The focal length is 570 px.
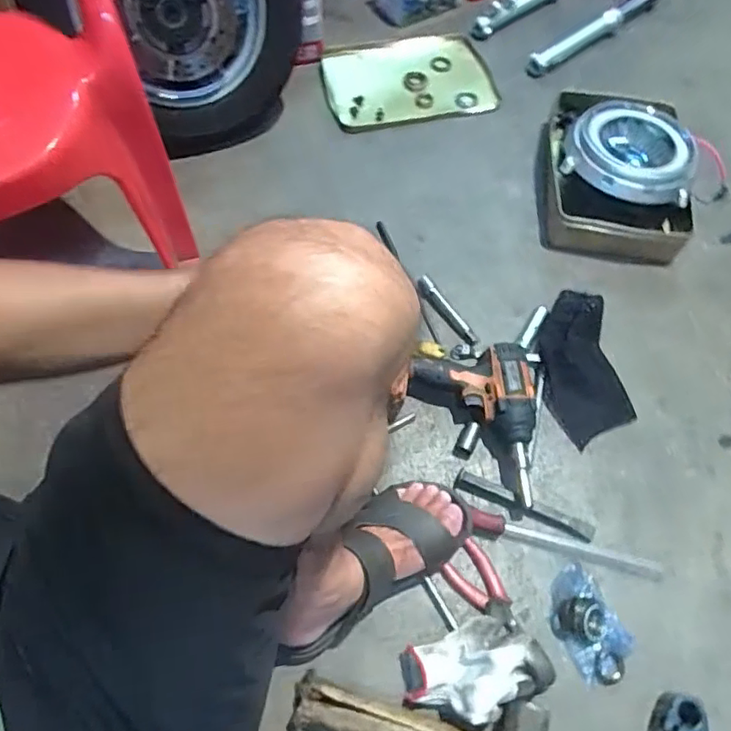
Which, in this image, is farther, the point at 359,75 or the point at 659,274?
the point at 359,75

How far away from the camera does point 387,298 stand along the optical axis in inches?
10.90

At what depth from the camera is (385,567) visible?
61.6 cm

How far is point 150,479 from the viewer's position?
0.983ft

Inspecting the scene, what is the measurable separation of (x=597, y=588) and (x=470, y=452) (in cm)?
21.7

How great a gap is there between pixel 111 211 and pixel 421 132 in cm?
55.5

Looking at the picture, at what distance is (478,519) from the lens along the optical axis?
704 millimetres

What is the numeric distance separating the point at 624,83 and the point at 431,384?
0.797 meters

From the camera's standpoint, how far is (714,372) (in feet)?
2.760

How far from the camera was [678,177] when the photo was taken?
0.894 metres

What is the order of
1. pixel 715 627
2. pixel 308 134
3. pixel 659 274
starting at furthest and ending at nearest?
pixel 308 134 > pixel 659 274 > pixel 715 627

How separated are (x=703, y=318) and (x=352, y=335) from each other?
0.809 metres

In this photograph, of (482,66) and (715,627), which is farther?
(482,66)

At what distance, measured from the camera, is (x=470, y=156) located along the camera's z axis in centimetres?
102.0

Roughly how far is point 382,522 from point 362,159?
0.675 metres

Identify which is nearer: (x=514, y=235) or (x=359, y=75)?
(x=514, y=235)

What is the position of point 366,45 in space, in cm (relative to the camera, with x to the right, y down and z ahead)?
(0.2, -62.7, 112.4)

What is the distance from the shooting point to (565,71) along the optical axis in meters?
1.145

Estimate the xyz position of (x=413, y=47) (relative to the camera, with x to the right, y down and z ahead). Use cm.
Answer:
(9.3, -61.4, 110.8)

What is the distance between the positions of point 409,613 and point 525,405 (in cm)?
29.0

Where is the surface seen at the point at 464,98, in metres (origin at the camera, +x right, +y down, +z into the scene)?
(0.188, -0.508, 1.094)

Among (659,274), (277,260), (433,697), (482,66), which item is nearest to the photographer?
(277,260)

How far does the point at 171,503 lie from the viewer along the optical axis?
30.4 centimetres
